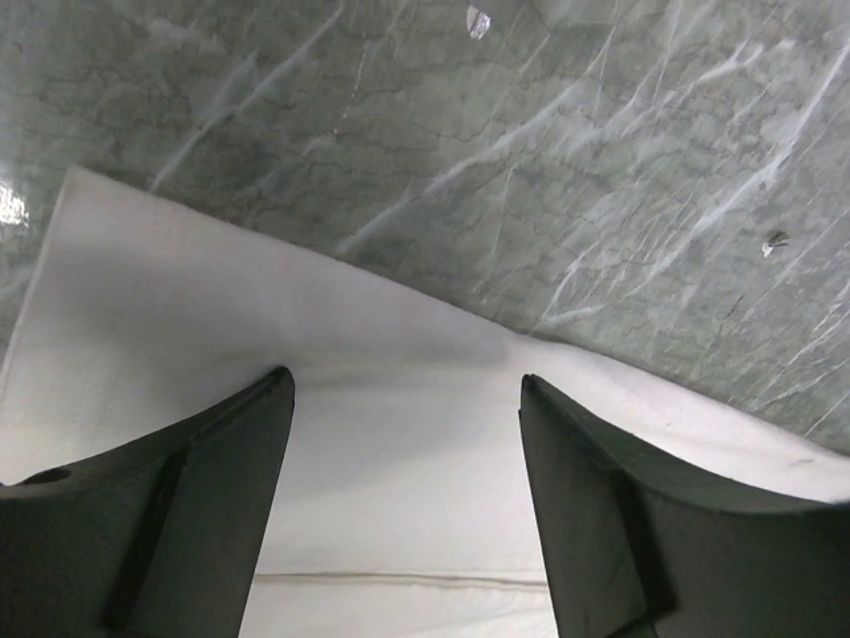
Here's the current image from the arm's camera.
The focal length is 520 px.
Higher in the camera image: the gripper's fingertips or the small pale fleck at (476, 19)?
the small pale fleck at (476, 19)
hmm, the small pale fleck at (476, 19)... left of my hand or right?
right
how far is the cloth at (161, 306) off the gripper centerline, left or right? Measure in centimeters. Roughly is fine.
left: 6
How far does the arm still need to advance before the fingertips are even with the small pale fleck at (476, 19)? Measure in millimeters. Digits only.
55
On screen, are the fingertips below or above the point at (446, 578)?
above
